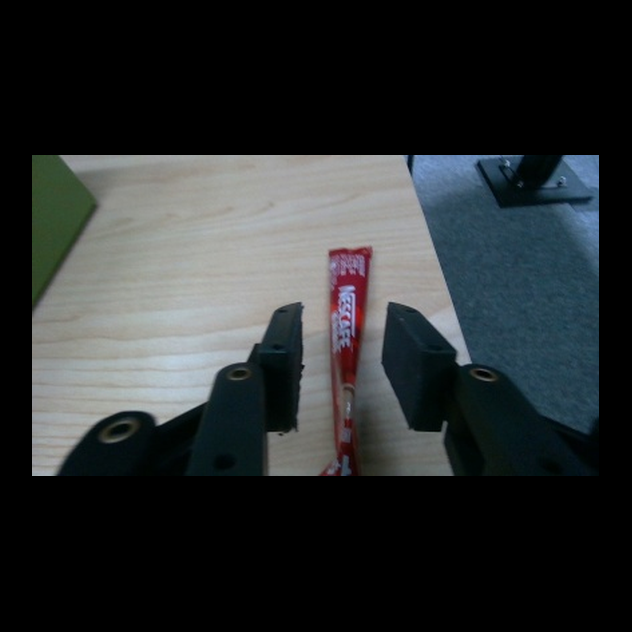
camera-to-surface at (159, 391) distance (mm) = 149
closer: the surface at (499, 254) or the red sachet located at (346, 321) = red sachet located at (346, 321)
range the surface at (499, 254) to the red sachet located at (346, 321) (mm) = 1051
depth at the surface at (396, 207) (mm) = 206
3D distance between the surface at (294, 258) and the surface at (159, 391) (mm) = 109
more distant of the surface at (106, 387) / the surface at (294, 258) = surface at (294, 258)
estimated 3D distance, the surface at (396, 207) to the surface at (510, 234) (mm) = 1042
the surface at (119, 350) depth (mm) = 165
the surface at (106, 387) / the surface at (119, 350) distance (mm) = 21
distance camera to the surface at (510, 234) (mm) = 1012
